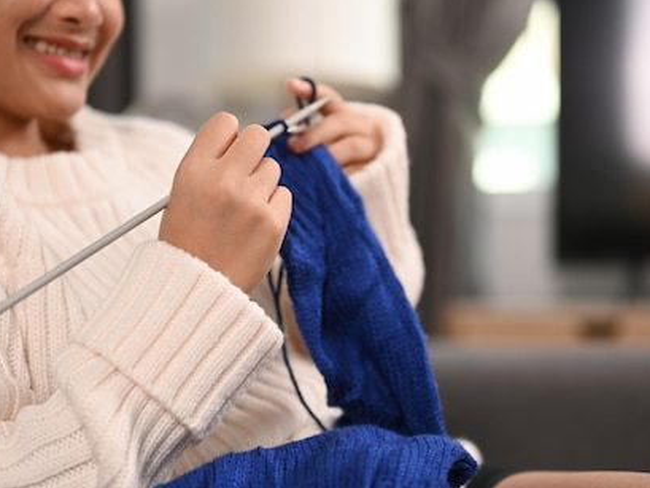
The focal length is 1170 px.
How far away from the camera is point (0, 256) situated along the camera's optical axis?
37.8 inches

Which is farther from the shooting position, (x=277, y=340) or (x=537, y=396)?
(x=537, y=396)

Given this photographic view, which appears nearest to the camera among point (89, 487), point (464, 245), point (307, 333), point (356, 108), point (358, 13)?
point (89, 487)

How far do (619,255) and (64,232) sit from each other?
215 cm

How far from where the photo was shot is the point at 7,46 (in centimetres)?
105

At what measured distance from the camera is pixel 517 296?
10.7 ft

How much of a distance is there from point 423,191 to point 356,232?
6.10ft

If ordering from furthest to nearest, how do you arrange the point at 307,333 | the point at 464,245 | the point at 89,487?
the point at 464,245 > the point at 307,333 > the point at 89,487

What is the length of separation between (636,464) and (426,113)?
1.71 metres

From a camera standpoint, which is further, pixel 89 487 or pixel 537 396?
pixel 537 396

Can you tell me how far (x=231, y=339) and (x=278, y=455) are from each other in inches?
3.4

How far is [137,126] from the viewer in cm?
130

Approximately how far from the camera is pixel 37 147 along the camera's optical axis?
1.19 metres

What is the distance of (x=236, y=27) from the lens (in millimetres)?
2421

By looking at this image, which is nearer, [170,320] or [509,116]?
[170,320]

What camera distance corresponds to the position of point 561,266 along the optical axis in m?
3.03

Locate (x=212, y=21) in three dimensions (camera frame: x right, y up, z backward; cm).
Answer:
(-24, 48, -251)

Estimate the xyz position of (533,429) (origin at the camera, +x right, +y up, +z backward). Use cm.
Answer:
(24, -21, -134)

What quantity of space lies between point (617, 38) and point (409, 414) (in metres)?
2.20

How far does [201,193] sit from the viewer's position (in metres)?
0.81

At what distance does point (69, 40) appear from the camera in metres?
1.08

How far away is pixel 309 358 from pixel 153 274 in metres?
0.36

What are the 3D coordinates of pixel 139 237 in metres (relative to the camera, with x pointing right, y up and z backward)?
(-0.17, 0.01, -1.07)
